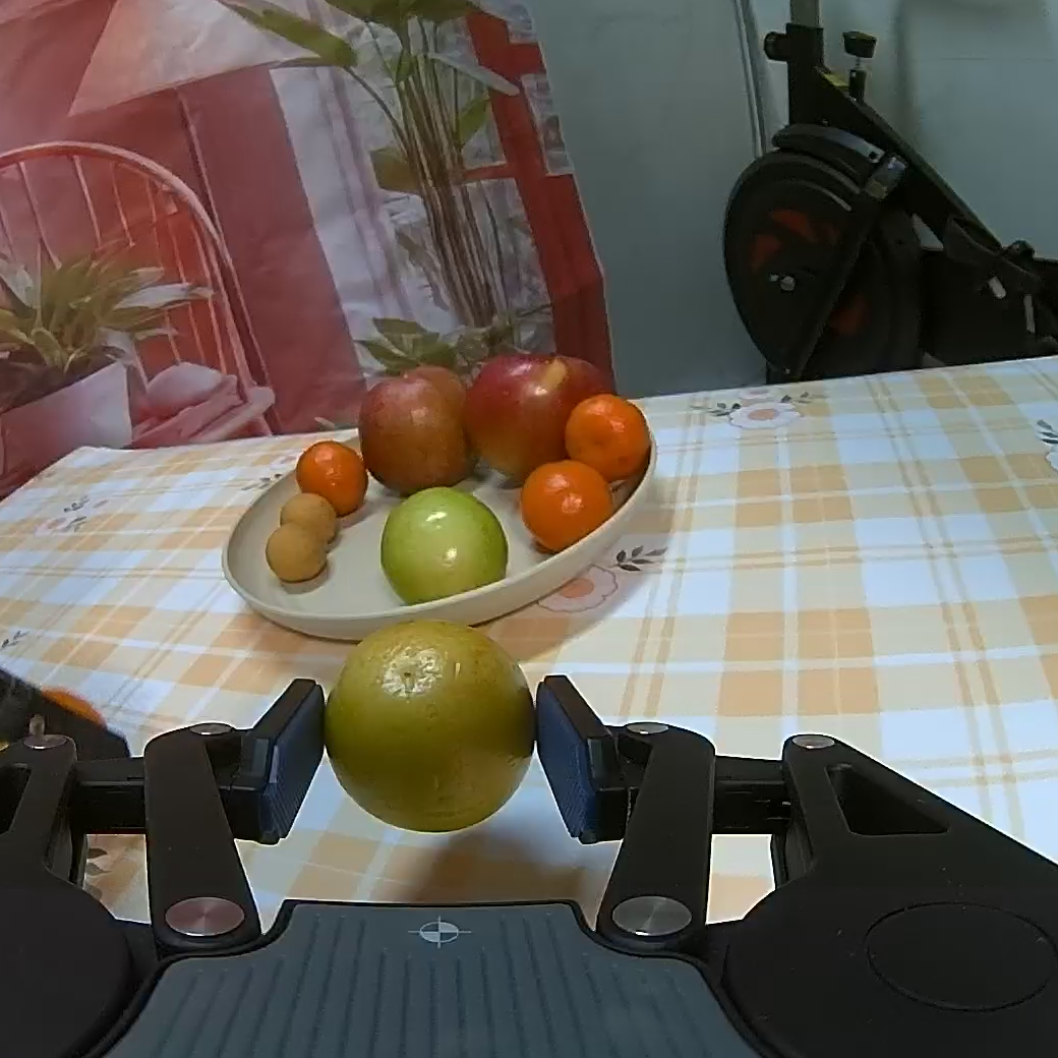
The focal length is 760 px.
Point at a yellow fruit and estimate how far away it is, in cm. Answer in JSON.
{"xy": [427, 720], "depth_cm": 12.3}
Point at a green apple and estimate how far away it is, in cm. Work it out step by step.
Position in the image: (445, 541)
Endpoints: (382, 558), (501, 524)
Span in pixels = √((501 − 382)² + (558 − 524)²) = 124 px
Physical span ≈ 4.4 cm
Depth = focal length × physical span / span in pixels = 760 × 4.4 / 124 = 27.0 cm
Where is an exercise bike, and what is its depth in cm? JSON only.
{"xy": [829, 266], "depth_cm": 108.0}
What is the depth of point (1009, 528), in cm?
22.3
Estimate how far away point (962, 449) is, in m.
0.279
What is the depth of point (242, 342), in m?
0.804
